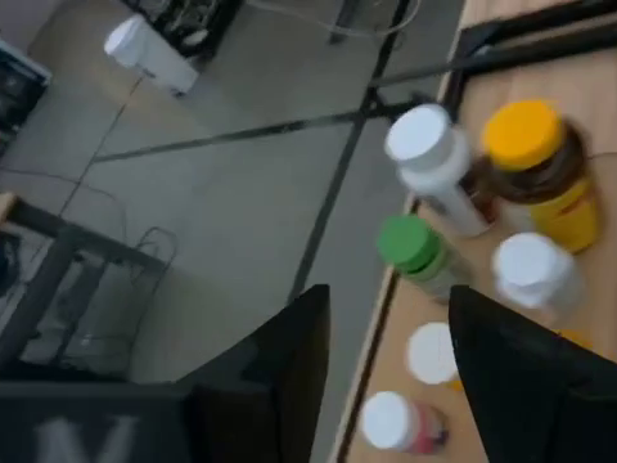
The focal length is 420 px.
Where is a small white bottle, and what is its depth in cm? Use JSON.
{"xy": [426, 143], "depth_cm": 31.4}
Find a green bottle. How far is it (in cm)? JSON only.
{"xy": [414, 250], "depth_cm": 31.8}
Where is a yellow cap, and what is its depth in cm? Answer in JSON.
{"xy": [523, 135], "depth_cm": 26.4}
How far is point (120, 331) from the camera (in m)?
2.459
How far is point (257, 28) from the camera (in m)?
3.353
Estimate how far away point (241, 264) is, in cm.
209.5
